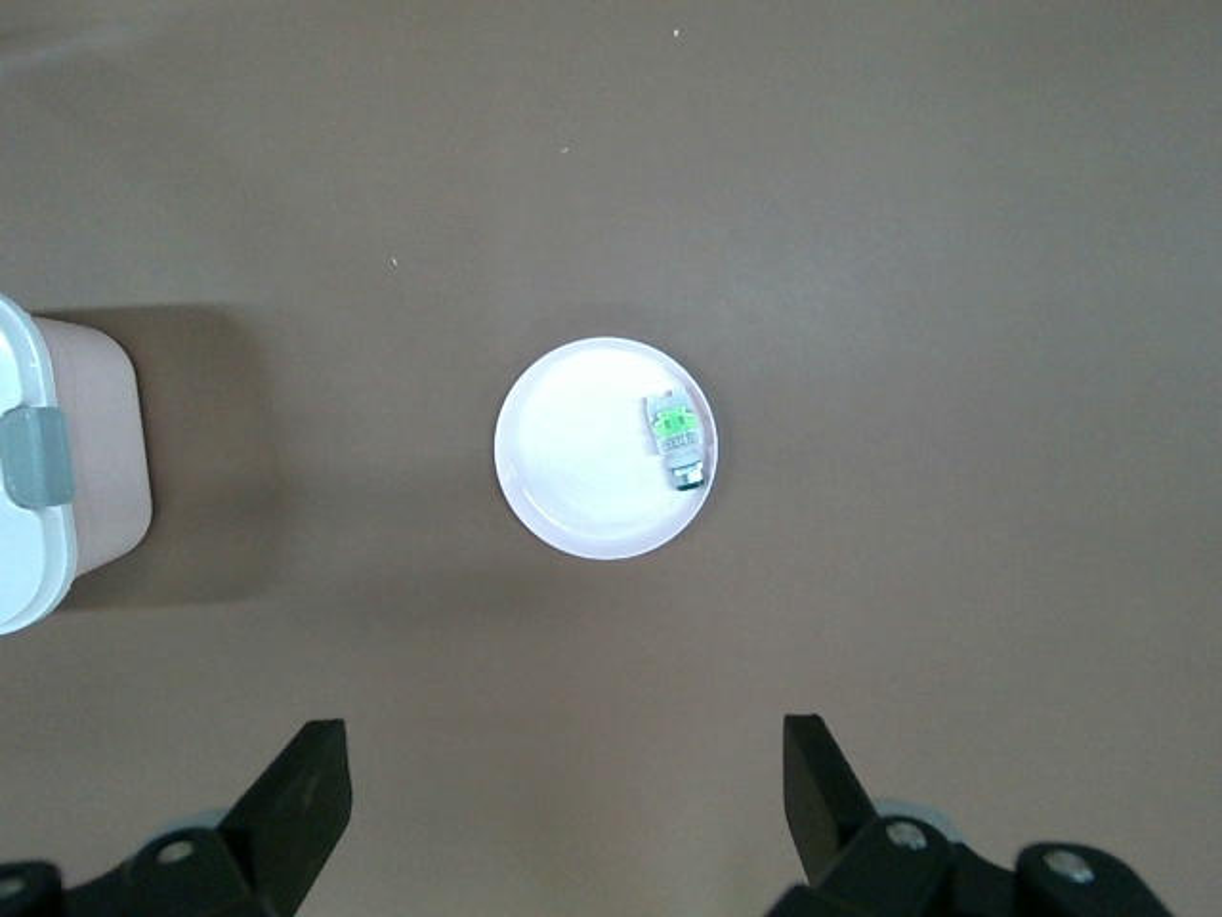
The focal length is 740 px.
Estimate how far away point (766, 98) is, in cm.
59.4
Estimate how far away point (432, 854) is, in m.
0.669
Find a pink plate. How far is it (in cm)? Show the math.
Location: (608, 447)
Edges: (495, 449), (718, 449)
Size in the image = 718 - 495 = 223 px
Physical size ≈ 18.5 cm
Depth = focal length · physical size / size in the image = 740 · 18.5 / 223 = 61.4 cm
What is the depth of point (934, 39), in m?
0.588
